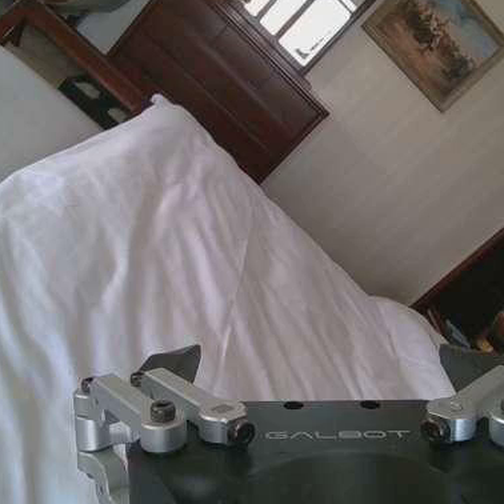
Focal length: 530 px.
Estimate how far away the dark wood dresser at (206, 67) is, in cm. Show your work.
Physical size ≈ 114.0 cm
Opposite edges: (145, 7), (291, 150)
Size in pixels = √((291 - 145)² + (150 - 7)²) = 204 px
Depth = focal length × physical size / size in pixels = 530 × 114.0 / 204 = 296.2 cm
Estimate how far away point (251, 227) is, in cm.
135.2
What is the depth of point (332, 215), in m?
3.81
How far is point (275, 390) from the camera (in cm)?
87.1
